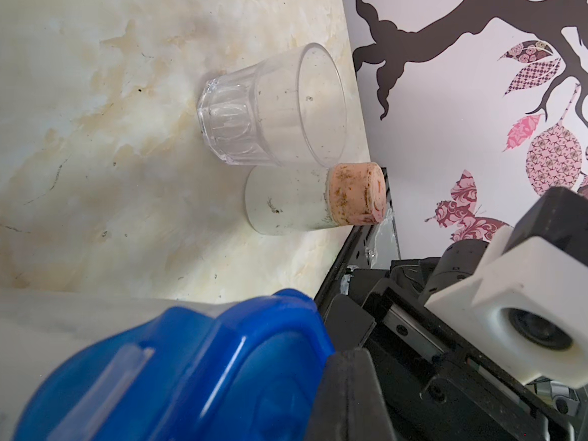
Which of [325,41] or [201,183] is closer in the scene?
[201,183]

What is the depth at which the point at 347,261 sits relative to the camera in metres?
0.49

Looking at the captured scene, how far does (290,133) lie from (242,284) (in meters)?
0.14

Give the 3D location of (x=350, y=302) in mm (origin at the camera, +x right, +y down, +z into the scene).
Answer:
(28, 35, 159)

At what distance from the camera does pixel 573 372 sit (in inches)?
3.73

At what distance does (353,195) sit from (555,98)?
0.52 meters

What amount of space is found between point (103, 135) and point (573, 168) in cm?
71.6

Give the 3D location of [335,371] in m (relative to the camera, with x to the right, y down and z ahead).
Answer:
(0.011, 0.035, 0.087)

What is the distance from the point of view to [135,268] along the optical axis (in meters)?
0.22

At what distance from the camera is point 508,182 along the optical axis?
24.24 inches

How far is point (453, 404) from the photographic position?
0.15 meters

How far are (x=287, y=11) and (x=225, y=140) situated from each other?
21.1cm

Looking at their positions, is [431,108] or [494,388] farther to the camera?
[431,108]

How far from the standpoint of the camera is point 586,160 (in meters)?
0.54

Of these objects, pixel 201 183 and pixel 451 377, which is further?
pixel 201 183

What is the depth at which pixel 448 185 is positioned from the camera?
0.68 m

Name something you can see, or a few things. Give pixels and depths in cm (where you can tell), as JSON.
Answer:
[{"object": "drinking glass", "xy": [274, 107]}, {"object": "corked bottle", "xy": [315, 201], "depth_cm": 27.4}]

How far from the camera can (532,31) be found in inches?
19.10
